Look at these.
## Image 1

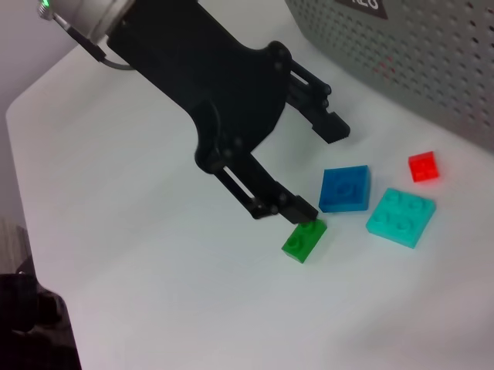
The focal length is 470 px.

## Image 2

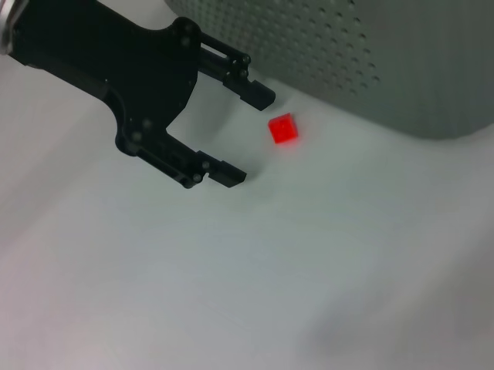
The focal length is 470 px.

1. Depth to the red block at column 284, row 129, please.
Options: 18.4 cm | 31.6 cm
31.6 cm
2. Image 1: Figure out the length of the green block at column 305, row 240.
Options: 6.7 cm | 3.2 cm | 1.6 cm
3.2 cm
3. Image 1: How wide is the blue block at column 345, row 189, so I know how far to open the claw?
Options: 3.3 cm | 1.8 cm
3.3 cm
